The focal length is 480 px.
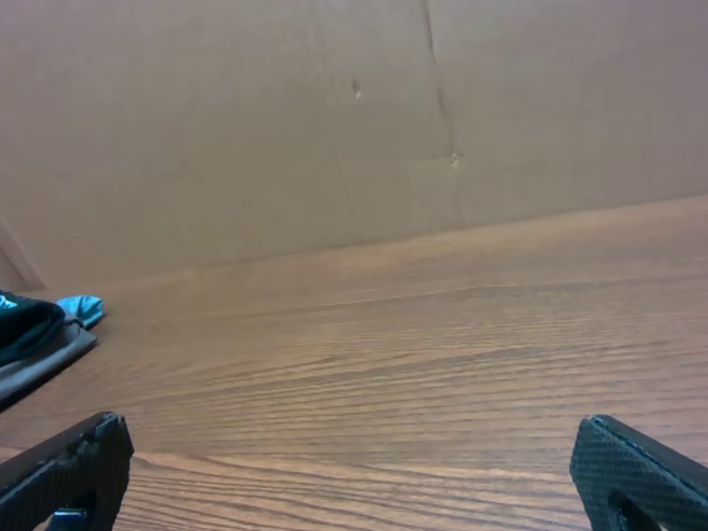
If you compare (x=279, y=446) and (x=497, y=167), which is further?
(x=497, y=167)

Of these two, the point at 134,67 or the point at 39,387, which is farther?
the point at 134,67

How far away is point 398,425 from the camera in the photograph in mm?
355

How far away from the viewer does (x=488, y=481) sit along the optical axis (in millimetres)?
291

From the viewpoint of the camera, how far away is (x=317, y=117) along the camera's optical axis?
617 mm

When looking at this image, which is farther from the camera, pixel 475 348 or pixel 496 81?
pixel 496 81

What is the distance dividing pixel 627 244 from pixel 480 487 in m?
0.321

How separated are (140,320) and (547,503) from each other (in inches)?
22.46

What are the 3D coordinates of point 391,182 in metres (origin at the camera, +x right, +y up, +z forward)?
(0.050, 0.110, 0.631)

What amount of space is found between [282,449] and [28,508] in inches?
12.57

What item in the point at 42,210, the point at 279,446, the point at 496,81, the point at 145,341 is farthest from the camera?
the point at 42,210

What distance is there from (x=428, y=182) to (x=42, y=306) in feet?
1.650

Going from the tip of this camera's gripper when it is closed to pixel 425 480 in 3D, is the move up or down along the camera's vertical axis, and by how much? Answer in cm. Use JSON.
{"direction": "down", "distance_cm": 10.3}

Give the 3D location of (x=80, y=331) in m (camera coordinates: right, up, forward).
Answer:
(-0.358, -0.086, 0.620)

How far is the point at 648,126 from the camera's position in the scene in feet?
1.702

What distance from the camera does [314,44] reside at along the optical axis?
1.888 feet

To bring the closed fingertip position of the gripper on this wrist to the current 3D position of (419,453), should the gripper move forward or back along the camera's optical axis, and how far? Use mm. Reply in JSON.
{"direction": "forward", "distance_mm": 231}

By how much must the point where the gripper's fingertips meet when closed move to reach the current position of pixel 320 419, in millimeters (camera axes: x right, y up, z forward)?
(-26, -89, 289)

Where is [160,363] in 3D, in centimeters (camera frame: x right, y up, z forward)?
(-22.0, -11.1, 54.0)

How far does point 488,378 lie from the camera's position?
37.1 cm

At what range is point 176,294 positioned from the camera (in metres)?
0.712

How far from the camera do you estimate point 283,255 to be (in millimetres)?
729

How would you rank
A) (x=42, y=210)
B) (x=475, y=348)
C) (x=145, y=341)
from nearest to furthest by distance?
(x=475, y=348), (x=145, y=341), (x=42, y=210)

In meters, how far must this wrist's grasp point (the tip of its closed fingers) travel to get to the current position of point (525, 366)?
0.310

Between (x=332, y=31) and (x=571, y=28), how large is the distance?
0.865 ft

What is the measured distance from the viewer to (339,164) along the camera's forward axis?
0.640 m

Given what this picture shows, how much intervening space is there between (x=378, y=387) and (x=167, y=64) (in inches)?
20.35
